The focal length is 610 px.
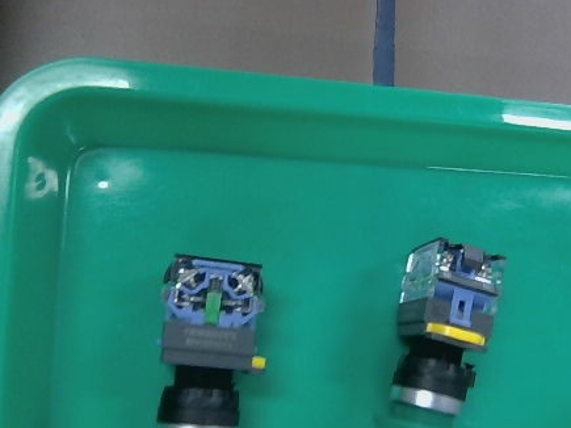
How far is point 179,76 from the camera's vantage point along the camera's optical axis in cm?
23.7

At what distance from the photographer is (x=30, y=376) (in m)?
0.223

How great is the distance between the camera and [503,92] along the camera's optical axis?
28.8cm

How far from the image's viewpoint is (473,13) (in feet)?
0.966

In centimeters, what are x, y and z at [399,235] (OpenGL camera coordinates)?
(5.1, -1.0, -26.6)

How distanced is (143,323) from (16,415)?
5.4 centimetres

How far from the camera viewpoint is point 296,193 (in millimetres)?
263

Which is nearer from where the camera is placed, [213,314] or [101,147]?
[213,314]

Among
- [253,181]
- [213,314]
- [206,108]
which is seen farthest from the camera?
[253,181]

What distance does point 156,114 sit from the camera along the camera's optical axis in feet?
0.797

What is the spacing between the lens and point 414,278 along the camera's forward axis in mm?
249

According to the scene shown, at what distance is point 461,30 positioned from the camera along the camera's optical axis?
0.292 metres

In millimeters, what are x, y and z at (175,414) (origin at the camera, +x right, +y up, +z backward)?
(-38, -70, -212)

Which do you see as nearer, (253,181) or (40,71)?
(40,71)

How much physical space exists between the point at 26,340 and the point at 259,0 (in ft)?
0.566

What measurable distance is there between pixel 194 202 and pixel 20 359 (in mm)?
87

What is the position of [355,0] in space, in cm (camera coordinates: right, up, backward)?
(3.3, 10.0, -28.8)

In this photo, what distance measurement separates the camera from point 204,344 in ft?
0.709

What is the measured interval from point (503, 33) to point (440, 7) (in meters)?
0.034

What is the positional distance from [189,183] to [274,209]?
37mm

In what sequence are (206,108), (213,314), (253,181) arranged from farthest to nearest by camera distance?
(253,181) → (206,108) → (213,314)

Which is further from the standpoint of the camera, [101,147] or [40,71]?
[101,147]

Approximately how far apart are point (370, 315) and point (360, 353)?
1.7 cm
